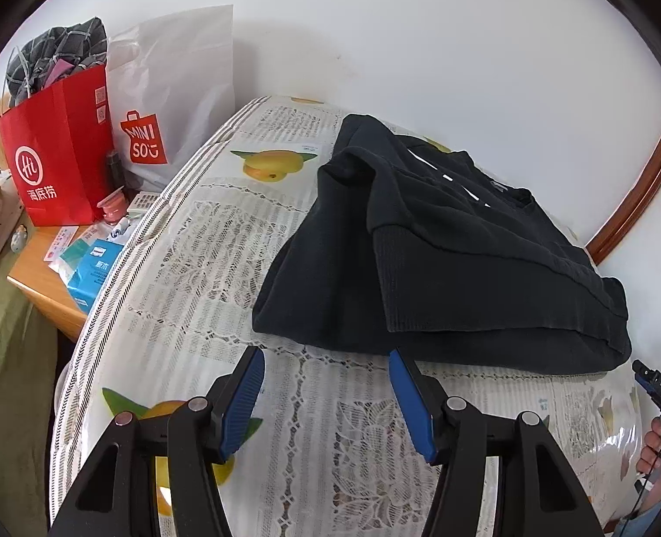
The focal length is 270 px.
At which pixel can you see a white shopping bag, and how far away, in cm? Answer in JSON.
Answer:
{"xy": [170, 90], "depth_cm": 26.8}

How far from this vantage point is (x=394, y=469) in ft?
0.370

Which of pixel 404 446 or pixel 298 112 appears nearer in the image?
pixel 404 446

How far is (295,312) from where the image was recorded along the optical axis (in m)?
0.140

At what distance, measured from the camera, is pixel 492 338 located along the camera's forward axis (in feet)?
0.544

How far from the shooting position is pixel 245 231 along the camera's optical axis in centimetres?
18.7

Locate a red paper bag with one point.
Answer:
(57,155)

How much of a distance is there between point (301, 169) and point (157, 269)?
15.8 centimetres

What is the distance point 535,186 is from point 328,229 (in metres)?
0.601

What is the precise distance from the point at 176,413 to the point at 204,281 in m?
0.103

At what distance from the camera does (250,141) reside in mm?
263

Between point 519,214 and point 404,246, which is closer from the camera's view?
point 404,246

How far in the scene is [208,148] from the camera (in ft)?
0.805

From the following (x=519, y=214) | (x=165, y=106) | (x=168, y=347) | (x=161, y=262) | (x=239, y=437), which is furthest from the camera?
(x=519, y=214)

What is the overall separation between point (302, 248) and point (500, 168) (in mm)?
529

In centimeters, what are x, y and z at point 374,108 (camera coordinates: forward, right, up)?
(41.0, 7.8, 28.5)

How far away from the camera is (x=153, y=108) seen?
26.9 centimetres

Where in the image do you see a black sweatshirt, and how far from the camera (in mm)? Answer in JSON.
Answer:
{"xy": [440, 251], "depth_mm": 153}

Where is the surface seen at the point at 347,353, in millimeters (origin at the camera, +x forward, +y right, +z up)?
(153, 10, -50)

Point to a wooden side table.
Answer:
[48,286]

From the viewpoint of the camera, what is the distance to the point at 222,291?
0.154 metres
